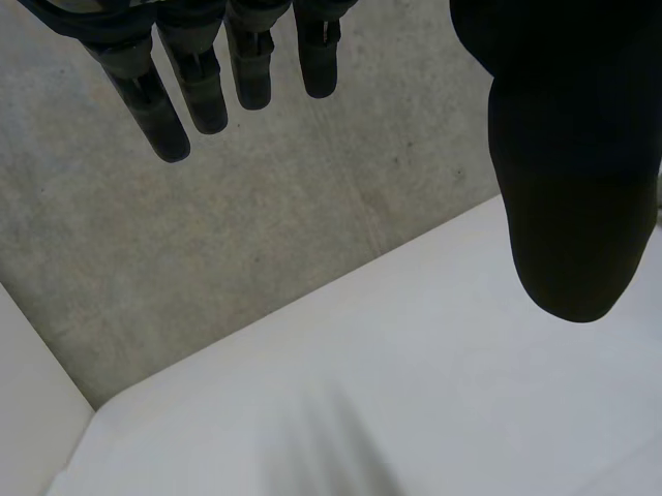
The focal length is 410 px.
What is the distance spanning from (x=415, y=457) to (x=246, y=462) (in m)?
0.168

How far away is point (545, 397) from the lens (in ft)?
1.030

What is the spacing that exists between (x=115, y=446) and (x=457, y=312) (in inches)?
18.31

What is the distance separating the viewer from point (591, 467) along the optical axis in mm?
252

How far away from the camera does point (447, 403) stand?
0.351 metres

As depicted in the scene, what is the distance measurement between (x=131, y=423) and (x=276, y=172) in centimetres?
43.9

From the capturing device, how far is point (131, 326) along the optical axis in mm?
678

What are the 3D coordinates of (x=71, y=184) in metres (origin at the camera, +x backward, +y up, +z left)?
(-0.617, 0.103, 0.398)

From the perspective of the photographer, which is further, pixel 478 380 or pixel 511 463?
pixel 478 380

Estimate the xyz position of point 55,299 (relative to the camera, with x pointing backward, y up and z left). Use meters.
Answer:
(-0.640, -0.076, 0.440)

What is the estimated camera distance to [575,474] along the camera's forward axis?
25.1 cm

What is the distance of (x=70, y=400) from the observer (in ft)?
2.042

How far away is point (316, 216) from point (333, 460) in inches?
17.91

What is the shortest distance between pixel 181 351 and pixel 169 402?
14.2cm

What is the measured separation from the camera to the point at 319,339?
0.561 metres

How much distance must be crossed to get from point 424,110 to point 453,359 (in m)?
0.505

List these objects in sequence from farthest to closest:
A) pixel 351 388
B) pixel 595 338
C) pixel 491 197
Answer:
pixel 491 197, pixel 351 388, pixel 595 338

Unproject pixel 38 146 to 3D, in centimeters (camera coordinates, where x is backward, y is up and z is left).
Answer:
(-59.6, 15.6, 43.5)

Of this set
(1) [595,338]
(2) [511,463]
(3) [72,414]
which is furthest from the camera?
(3) [72,414]

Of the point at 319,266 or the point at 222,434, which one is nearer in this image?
the point at 222,434

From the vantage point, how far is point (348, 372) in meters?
0.456

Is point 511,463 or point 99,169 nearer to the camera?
point 511,463

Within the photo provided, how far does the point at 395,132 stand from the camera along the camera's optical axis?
73.9cm
